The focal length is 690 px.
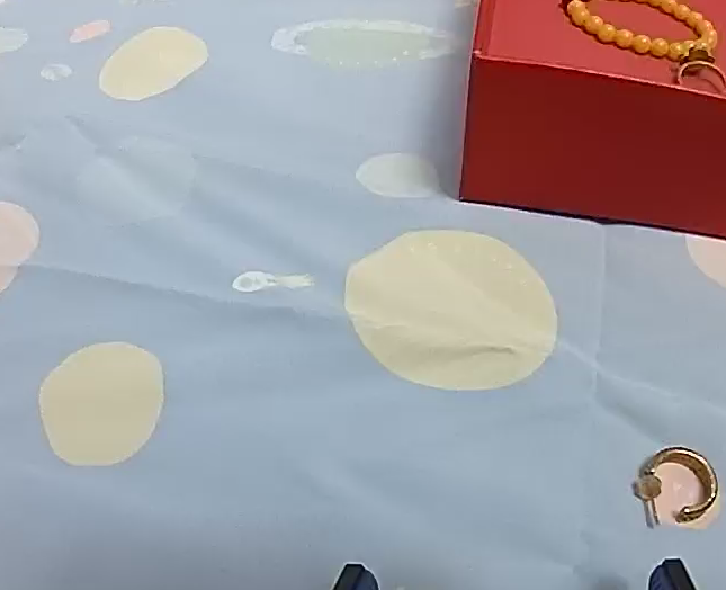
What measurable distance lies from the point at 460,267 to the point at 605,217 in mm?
45

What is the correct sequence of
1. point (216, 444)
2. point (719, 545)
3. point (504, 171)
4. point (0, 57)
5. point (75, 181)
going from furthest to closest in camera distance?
point (0, 57)
point (75, 181)
point (504, 171)
point (216, 444)
point (719, 545)

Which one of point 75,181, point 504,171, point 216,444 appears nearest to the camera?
point 216,444

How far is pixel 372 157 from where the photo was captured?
0.21 meters

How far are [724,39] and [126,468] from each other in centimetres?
28.4

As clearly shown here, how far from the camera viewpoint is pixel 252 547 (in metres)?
0.14

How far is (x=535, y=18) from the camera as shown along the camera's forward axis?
0.866 ft

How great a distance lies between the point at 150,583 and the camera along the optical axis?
0.13 meters

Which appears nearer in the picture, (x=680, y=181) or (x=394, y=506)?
(x=394, y=506)

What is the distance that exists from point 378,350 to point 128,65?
17.2 cm

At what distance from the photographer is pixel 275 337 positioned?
16.8cm

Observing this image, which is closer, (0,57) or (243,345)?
(243,345)

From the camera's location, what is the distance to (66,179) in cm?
21.5

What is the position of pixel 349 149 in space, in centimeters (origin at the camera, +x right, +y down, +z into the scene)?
(-0.5, -4.5, 21.3)

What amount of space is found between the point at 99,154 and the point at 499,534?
0.18 m

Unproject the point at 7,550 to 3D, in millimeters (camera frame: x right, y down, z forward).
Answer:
(-85, 54, 137)

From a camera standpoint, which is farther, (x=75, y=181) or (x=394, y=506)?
(x=75, y=181)

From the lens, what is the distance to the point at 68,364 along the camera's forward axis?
6.62 inches

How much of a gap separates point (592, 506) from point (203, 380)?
94 millimetres

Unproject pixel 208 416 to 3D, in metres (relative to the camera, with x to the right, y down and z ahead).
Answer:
(-0.036, 0.027, 0.156)

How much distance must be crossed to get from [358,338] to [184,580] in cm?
6.9

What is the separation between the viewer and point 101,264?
0.619ft

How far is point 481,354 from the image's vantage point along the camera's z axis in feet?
0.53
